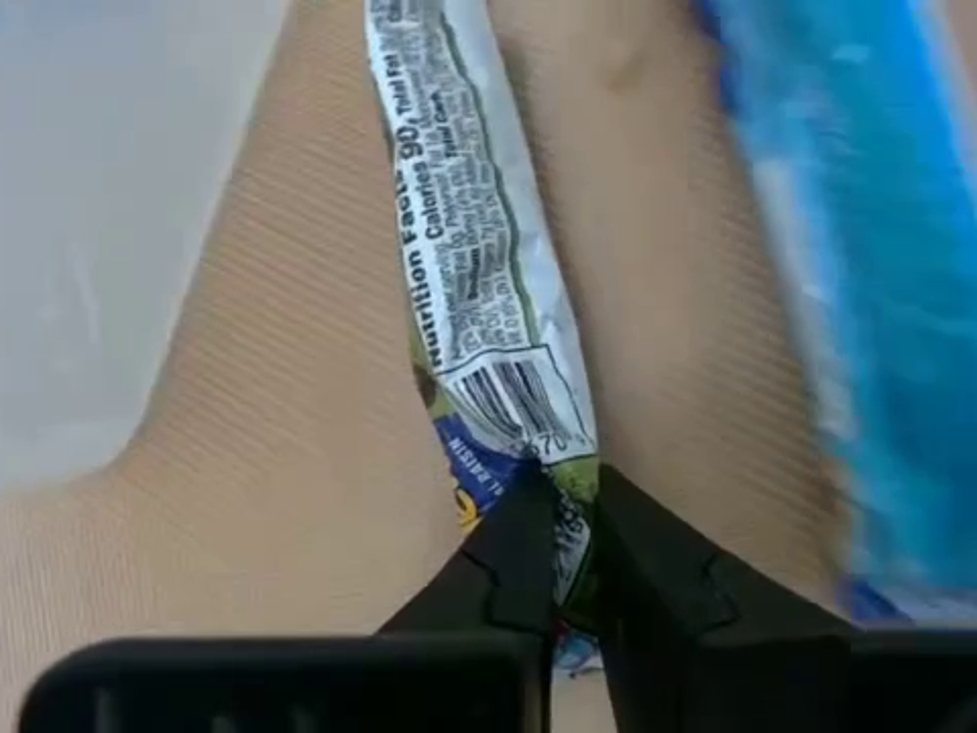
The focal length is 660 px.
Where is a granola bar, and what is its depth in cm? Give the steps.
Pixel: (483, 324)
Endpoints: (411, 348), (572, 316)
Size in the image = √((572 − 411)² + (348 − 316)²) = 164 px
Actual size ≈ 2.6 cm
Depth = focal length × actual size / size in the image = 660 × 2.6 / 164 = 10.5 cm
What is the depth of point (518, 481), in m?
0.101
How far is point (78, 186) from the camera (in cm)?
16.6
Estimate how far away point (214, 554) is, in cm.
14.6
